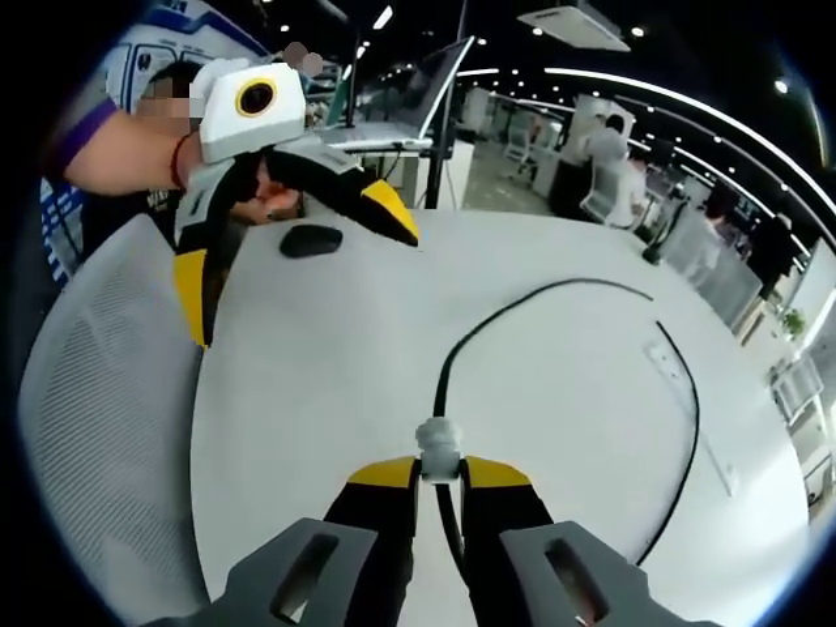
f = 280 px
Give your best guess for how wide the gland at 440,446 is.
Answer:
0.7 inches or so.
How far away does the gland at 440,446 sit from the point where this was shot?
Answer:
It's about 4.3 inches away.
